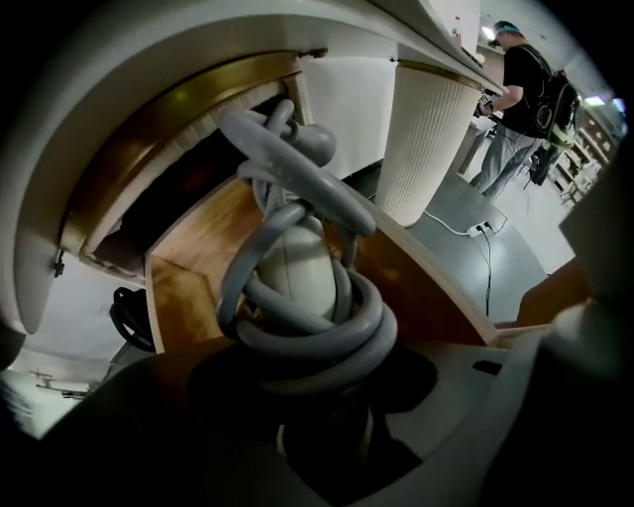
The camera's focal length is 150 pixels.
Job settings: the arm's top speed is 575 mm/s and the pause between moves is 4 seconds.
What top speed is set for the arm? 575 mm/s
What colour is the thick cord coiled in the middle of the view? The thick coiled cord is grey.
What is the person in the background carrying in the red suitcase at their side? There is no red suitcase; the person is wearing a dark backpack.
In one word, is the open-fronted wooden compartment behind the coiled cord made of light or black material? Light
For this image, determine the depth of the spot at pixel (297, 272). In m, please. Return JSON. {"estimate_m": 0.096}
